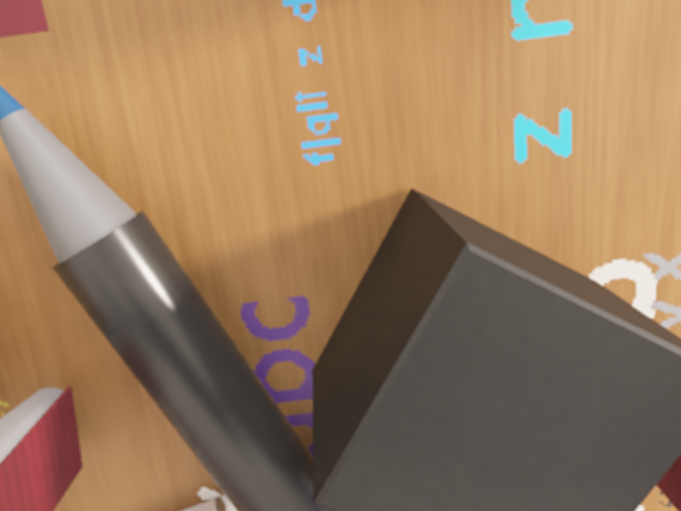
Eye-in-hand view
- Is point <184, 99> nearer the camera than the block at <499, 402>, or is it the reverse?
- the block at <499, 402>
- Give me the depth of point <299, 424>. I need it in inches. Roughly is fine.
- around 5in
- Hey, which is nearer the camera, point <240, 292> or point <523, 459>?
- point <523, 459>
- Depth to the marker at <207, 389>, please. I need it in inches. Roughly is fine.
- around 4in
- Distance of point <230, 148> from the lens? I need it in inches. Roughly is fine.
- around 4in
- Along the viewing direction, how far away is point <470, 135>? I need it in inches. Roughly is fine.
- around 4in
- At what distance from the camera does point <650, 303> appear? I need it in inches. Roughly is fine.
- around 4in
